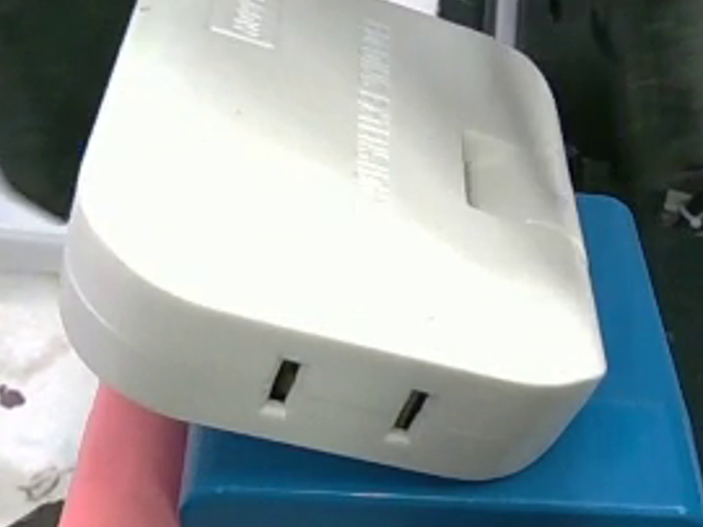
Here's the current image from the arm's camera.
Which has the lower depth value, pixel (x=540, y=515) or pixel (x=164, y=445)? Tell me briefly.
Pixel (x=540, y=515) is closest.
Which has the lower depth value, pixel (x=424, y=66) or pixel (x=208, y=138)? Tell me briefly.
Pixel (x=208, y=138) is closest.
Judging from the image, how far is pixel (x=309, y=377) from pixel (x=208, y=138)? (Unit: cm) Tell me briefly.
Just about 2.7cm.
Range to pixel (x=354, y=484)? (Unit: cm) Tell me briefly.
About 10.3cm from the camera.
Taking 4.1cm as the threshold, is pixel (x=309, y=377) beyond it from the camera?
yep
